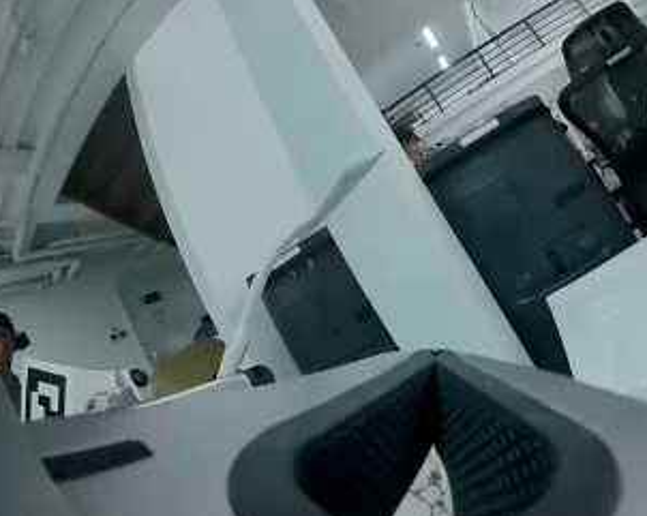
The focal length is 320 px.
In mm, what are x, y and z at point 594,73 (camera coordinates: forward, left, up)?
(664, -824, 573)

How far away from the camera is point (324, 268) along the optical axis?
1.128m

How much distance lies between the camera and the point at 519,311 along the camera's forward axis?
850mm

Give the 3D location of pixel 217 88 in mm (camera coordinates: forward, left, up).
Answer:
(1281, 478, 677)

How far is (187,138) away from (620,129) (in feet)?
5.636

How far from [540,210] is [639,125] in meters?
0.510

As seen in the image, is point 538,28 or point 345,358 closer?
point 345,358

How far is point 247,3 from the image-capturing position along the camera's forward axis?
2.633ft

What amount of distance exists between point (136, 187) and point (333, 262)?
7.393 ft

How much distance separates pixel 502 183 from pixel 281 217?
77.7 centimetres

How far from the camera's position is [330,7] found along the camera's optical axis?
5113 mm

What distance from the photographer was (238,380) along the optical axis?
0.225 meters

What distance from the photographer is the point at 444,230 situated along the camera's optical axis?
0.790 m

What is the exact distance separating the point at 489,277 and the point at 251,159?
0.955m

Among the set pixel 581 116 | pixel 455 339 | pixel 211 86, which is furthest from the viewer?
pixel 211 86

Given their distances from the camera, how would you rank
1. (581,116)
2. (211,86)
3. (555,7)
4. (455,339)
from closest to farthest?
(455,339) → (581,116) → (211,86) → (555,7)

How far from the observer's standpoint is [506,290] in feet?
2.829

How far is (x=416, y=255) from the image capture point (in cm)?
69.4

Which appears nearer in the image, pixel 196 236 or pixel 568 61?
pixel 568 61

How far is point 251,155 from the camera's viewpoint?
1240 mm

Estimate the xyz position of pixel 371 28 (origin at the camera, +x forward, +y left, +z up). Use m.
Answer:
(5.321, -0.685, 4.417)

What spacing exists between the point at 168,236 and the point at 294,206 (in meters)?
2.158

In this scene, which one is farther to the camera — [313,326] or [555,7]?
[555,7]
